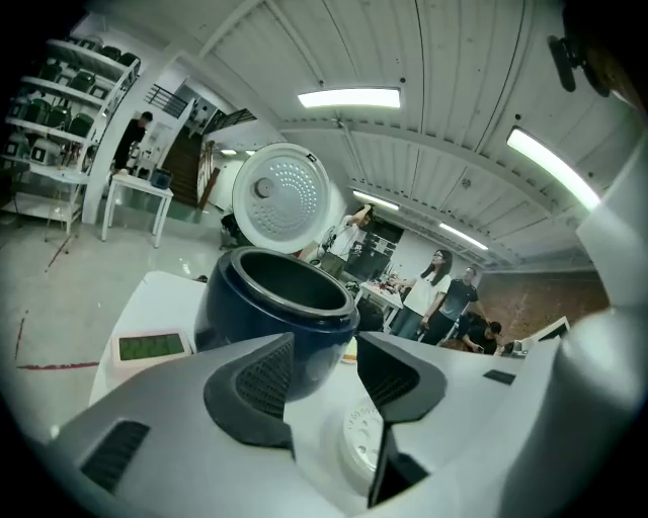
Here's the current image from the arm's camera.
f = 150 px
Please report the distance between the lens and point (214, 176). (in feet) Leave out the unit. 11.0
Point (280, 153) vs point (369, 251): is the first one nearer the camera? Yes.
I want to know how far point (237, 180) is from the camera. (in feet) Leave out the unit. 0.8
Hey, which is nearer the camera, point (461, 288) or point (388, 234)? point (461, 288)
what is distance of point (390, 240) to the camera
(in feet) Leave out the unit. 14.6
